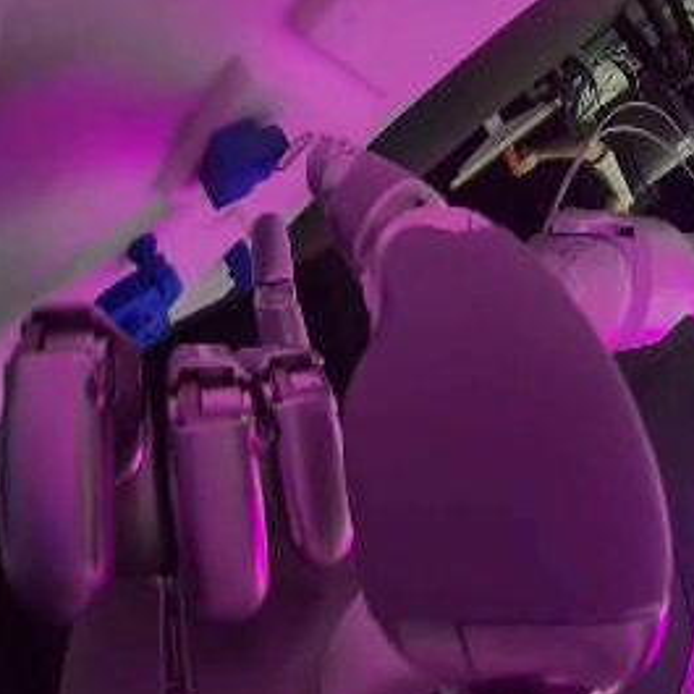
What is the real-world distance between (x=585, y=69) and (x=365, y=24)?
4.396ft

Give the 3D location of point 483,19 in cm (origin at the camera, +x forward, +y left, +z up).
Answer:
(14.4, -7.1, 13.7)

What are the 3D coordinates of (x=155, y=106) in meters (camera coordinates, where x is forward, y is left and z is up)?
(0.081, 0.054, 0.053)

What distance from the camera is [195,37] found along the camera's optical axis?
70 mm

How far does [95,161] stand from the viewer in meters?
0.08

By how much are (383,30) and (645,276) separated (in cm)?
27.3

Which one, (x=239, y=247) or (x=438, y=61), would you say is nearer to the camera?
(x=438, y=61)

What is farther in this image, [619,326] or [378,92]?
[619,326]

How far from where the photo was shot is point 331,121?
6.27 inches

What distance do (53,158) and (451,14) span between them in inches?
6.02

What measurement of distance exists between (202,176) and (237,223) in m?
0.10

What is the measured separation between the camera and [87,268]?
12.1 cm

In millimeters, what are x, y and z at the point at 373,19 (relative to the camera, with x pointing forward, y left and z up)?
(95, -8, 85)

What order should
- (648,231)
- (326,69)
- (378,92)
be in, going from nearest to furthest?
(326,69) < (378,92) < (648,231)

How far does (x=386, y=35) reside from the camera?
0.355 feet

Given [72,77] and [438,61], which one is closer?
[72,77]

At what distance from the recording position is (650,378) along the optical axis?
185.1cm

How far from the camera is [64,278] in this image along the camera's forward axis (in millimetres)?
112

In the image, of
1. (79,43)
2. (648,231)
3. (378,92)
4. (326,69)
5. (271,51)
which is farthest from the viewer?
(648,231)

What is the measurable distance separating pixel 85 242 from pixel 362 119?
14.5cm

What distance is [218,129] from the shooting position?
99mm

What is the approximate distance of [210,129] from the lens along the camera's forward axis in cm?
9.6
